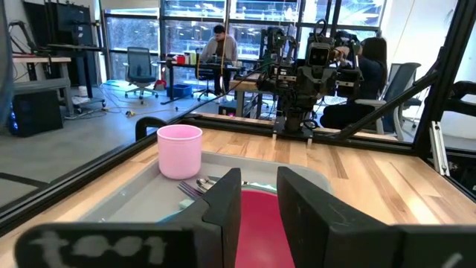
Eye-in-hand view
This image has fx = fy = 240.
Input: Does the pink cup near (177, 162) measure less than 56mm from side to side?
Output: no
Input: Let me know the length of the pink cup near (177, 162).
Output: close to 112mm
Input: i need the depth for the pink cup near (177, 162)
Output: Roughly 454mm.
